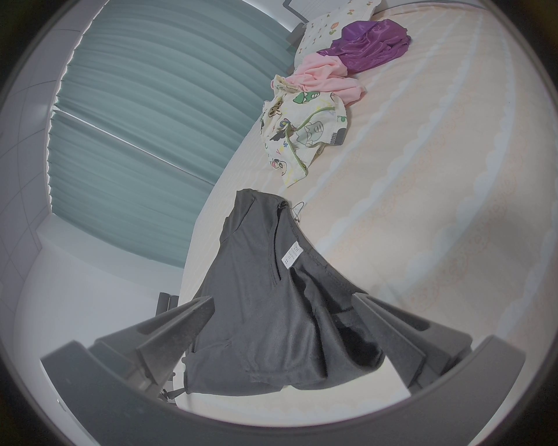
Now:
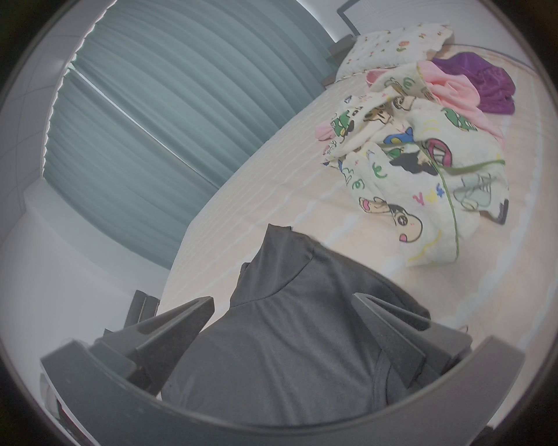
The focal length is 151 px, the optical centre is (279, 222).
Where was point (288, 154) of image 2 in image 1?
[254, 146]
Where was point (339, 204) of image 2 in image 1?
[269, 169]
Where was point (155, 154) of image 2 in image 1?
[154, 168]
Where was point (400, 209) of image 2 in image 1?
[278, 160]
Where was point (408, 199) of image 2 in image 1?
[276, 154]
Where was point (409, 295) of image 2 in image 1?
[283, 198]
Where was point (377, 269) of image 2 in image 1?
[276, 193]
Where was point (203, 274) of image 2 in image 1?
[207, 243]
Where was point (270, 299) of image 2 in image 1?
[238, 229]
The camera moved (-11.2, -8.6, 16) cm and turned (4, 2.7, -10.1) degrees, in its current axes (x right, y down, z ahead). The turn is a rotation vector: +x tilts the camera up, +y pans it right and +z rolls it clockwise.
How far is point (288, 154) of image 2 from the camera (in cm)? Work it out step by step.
Match in image 1: (254, 146)
Lens distortion: too large to triangulate
Estimated depth ~ 48.0 cm
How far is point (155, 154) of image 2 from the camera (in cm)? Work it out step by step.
Match in image 1: (154, 168)
Lens distortion: too large to triangulate
Estimated depth ~ 106.5 cm
